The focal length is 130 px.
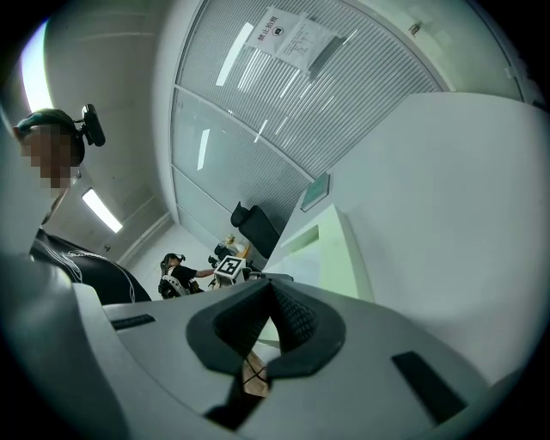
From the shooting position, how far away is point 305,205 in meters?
0.682

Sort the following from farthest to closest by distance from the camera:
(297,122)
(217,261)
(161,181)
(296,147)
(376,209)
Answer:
(217,261), (161,181), (296,147), (297,122), (376,209)

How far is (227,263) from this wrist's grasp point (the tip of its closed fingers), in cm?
26.2

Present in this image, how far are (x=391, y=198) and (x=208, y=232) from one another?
2.912 meters

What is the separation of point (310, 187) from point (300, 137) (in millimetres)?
372

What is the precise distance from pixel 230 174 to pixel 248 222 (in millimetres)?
544

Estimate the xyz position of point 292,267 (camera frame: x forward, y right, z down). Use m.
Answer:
(0.428, 0.063, 0.175)

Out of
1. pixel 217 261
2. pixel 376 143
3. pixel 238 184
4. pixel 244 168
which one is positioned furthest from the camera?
pixel 217 261

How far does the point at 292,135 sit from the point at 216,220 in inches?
70.22

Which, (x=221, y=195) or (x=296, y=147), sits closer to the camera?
(x=296, y=147)

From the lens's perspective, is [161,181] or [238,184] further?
[161,181]

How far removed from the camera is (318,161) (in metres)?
0.877

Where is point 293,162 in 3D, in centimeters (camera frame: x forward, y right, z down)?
(95.0, 14.7, -41.7)

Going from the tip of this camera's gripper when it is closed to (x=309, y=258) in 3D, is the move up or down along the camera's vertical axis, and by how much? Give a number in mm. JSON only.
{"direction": "down", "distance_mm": 74}

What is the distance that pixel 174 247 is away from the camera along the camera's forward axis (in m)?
3.079

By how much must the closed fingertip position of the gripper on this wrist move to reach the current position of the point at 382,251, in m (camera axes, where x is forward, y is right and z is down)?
(0.083, 0.202, 0.009)

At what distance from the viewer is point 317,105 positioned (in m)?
0.630

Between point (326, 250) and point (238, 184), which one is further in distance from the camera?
point (238, 184)

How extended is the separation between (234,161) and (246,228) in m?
0.726

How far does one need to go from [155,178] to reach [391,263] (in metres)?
3.469

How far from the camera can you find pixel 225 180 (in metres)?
1.397

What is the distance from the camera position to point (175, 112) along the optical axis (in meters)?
0.996

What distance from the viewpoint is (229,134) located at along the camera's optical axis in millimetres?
999

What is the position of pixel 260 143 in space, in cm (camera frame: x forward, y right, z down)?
(95.5, -10.9, -59.3)

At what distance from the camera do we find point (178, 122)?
3.556 feet

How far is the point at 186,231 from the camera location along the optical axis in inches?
131.63

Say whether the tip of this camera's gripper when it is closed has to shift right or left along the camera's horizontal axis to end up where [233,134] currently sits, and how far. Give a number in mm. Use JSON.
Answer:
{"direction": "left", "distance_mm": 348}
